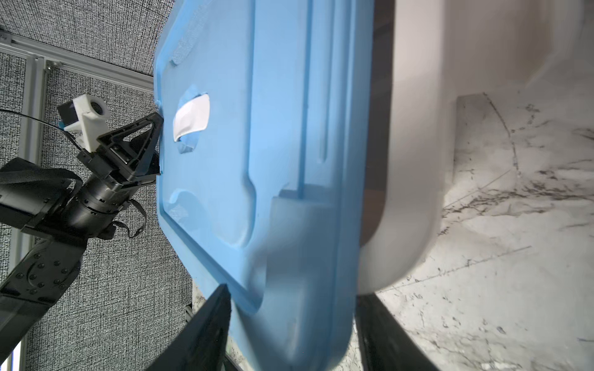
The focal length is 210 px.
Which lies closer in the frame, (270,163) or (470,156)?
(270,163)

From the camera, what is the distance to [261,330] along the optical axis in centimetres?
8.2

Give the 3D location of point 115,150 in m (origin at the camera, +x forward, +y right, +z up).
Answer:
(0.272, -0.227, 0.035)

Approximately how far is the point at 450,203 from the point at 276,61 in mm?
198

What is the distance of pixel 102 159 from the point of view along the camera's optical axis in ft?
0.869

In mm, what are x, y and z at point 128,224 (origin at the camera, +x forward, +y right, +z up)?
(663, -511, -139)

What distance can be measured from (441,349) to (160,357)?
242 mm

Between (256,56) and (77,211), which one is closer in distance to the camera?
(256,56)

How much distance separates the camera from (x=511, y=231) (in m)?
0.161

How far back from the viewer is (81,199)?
0.288m

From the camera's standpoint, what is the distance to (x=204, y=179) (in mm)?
146

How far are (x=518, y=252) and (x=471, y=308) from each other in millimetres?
58

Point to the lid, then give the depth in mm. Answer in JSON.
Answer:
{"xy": [273, 128], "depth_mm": 84}

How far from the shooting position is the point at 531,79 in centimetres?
15.5

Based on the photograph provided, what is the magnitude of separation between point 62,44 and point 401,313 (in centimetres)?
93.6

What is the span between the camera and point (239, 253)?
11.3cm

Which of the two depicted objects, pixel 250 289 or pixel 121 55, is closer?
pixel 250 289

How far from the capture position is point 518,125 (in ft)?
0.525
